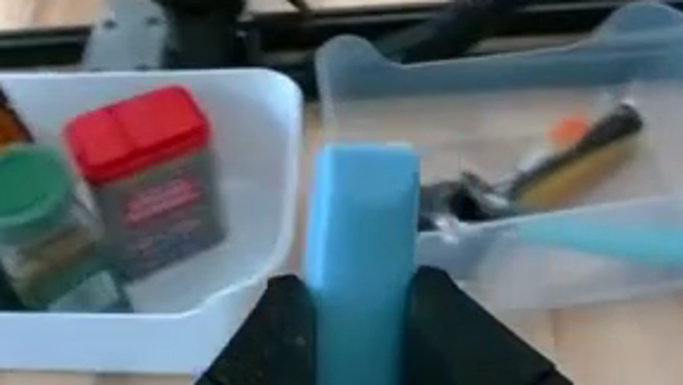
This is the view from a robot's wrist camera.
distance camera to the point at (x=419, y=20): 53 cm
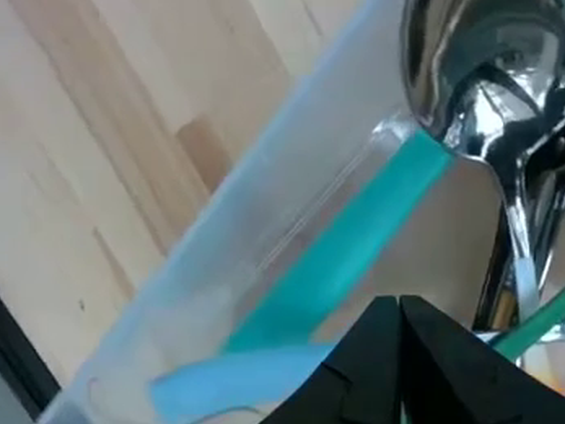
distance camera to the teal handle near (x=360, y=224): 13 cm
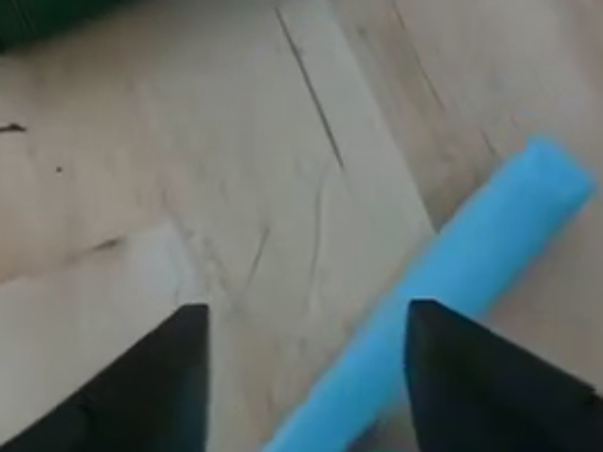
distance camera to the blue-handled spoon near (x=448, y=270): 14 cm
